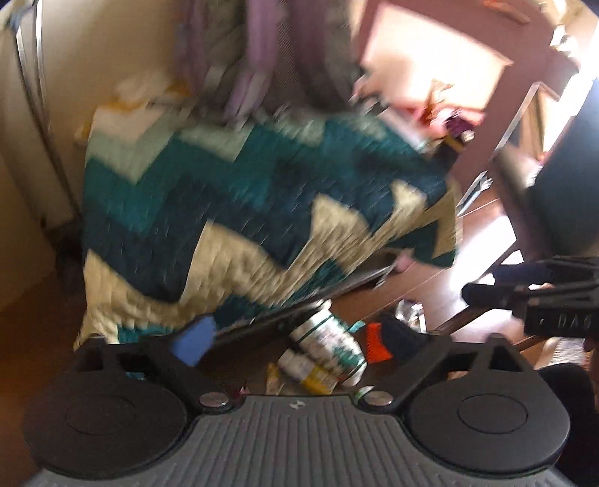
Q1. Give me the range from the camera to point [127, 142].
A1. 385 mm.

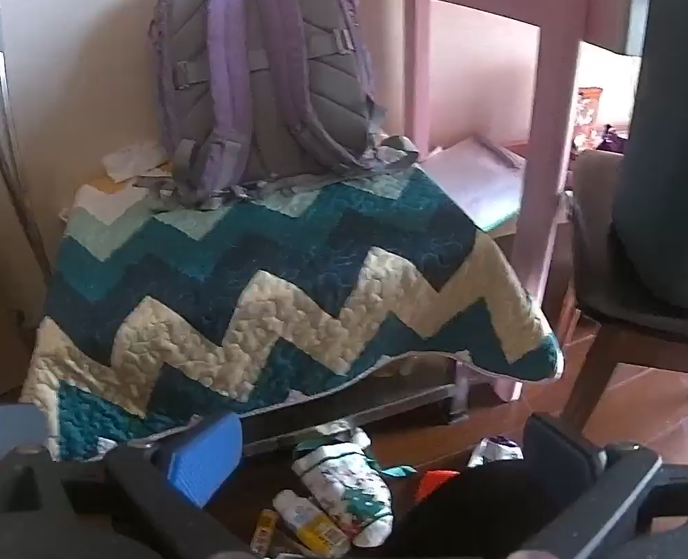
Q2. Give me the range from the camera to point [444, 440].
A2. 853 mm.

